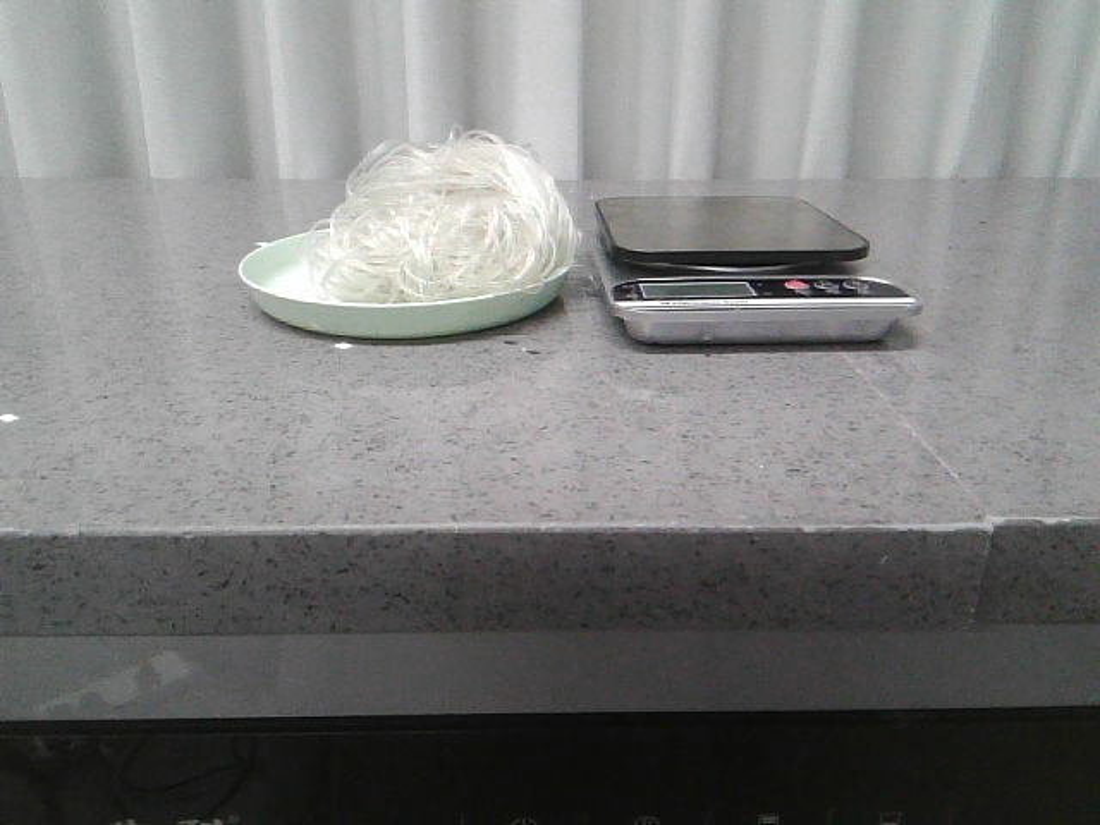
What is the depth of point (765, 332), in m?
0.391
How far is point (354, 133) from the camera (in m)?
0.898
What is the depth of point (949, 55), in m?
0.832
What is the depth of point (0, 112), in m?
0.915
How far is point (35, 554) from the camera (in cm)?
26.1
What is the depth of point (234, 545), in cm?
26.0
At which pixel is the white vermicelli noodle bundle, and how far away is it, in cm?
(463, 213), 41.3 cm
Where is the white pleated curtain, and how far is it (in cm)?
(91, 90), 86.1 cm
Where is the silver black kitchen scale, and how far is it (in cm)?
(674, 270), 44.4 cm
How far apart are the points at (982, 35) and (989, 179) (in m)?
0.138
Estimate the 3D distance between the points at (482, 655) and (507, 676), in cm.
1.3
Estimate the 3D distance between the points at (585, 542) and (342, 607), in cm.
8.0
